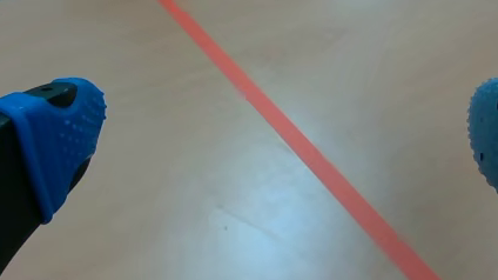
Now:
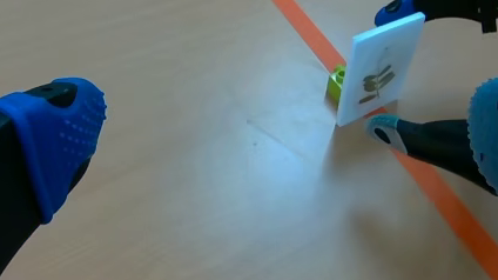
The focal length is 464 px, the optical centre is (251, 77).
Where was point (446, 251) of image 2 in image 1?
out of view
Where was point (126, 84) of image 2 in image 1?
[97, 176]
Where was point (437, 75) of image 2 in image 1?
[397, 150]
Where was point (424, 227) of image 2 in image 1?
out of view
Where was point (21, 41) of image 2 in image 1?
out of view
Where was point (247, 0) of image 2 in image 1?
[214, 89]
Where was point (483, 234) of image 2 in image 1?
out of view
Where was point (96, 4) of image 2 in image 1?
hidden
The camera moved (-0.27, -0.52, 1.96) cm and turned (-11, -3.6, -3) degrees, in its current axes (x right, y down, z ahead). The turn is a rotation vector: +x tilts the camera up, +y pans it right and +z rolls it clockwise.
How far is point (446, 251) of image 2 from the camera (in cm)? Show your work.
Same point in image 1: out of view, so can't triangulate
Estimated depth ≈ 31.0 cm
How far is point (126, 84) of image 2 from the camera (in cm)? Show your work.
Same point in image 1: (97, 176)
Lens distortion: small
Without the rotation = (97, 176) rotated by (11, 3.6, 3) degrees = (129, 77)
Parallax in y = 77 − 84 = -7 px, too small to triangulate
Estimated depth ≈ 39.4 cm
